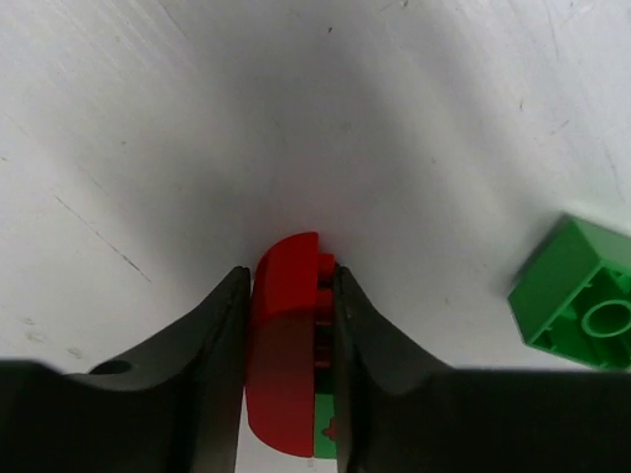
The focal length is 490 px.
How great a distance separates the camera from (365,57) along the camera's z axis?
112 mm

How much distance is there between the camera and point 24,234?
0.147 metres

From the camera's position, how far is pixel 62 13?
0.359ft

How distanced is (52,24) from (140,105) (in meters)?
0.026

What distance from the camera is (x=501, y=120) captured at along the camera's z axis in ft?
0.389

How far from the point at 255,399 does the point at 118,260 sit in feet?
0.198

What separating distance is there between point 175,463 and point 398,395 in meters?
0.037

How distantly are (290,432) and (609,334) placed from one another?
92 mm

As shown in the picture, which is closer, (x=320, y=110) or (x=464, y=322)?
(x=320, y=110)

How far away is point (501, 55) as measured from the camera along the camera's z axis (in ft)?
0.361

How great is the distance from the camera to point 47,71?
118 millimetres

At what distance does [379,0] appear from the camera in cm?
10.5

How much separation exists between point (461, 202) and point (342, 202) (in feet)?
0.106

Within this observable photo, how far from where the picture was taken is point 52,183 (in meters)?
0.136

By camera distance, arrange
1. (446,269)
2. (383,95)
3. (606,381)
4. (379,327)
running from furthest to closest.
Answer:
(446,269), (383,95), (379,327), (606,381)

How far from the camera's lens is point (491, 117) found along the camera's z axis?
118mm

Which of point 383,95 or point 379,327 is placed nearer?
point 379,327

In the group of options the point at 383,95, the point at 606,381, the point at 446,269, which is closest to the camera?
the point at 606,381

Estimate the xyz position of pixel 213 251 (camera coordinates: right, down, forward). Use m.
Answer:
(-0.031, 0.005, 0.147)

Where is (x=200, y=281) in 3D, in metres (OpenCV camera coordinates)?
(-0.036, 0.014, 0.154)

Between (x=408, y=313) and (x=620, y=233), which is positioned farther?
(x=408, y=313)

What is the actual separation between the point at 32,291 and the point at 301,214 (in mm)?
96

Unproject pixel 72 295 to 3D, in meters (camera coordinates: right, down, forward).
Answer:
(-0.081, 0.019, 0.160)
